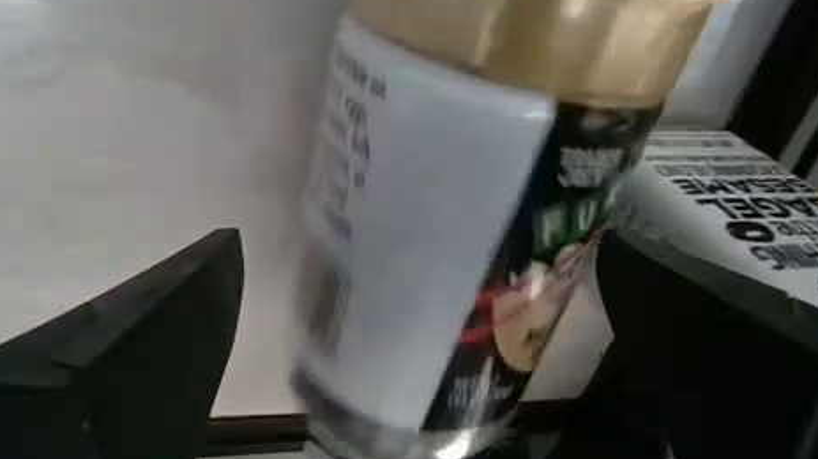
If the gold-capped spice jar at (476, 170)'s image x-coordinate (increasing rightward) were mistakenly reported using the flat white label at (765, 226)'s, would the value be too small or too large?

too large

If the image were rotated 180 degrees in its own plane, which side of the flat white label at (765, 226) would the gold-capped spice jar at (476, 170) be on, left or right?

right

